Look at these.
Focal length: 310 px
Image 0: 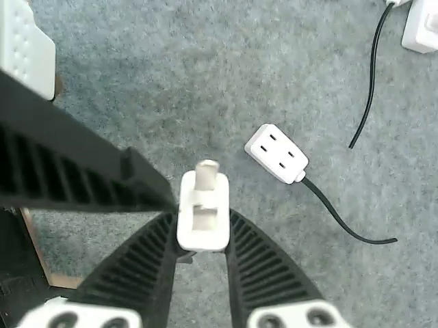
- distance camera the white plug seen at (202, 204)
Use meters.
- about 0.096 m
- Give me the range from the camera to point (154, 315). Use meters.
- about 0.076 m
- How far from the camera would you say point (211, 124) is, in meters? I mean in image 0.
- about 0.260 m
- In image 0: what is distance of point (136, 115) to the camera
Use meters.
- about 0.247 m
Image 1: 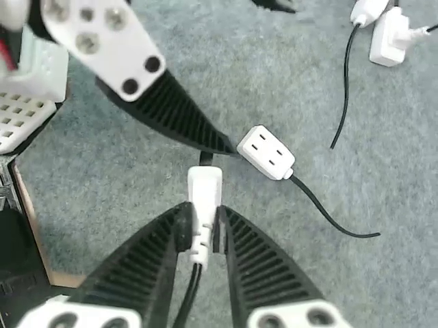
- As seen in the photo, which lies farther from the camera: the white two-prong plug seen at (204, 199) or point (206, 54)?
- point (206, 54)
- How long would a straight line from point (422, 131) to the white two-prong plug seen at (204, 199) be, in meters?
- about 0.323 m
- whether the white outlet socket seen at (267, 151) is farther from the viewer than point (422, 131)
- nope
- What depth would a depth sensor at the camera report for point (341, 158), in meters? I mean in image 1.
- about 0.322 m
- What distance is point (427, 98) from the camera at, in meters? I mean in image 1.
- about 0.354 m
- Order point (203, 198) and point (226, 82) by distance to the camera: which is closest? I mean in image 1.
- point (203, 198)
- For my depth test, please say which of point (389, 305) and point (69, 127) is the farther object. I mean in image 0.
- point (389, 305)
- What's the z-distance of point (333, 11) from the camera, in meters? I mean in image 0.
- about 0.273 m
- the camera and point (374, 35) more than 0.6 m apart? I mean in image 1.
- nope
